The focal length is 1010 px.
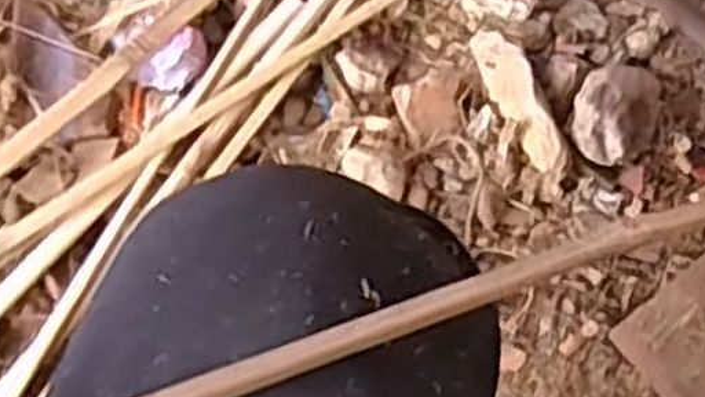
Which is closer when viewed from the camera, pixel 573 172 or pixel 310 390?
pixel 310 390

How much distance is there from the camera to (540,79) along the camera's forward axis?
2.726ft

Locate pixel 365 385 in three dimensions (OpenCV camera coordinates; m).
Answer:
(0.006, 0.072, 0.405)

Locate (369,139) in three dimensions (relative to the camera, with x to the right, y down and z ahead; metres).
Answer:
(0.015, -0.049, 0.842)

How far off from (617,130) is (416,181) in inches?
6.62

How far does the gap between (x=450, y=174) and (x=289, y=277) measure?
0.42m

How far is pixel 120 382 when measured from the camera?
0.41m

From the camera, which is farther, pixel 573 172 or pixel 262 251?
pixel 573 172

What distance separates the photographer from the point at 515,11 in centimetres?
85.5

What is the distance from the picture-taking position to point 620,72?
799 mm

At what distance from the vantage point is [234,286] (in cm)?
41.1

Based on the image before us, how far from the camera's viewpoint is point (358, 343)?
389mm

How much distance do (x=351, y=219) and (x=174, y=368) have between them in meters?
0.09

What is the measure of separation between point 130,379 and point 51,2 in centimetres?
62.4

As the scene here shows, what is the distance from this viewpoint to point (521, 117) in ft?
2.66

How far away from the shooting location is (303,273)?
41.4 centimetres

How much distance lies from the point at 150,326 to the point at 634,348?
0.44 metres

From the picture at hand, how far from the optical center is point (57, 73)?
0.90 m

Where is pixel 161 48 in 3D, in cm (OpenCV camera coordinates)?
(-15.6, -12.5, 86.5)

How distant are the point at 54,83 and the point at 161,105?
9.2 centimetres
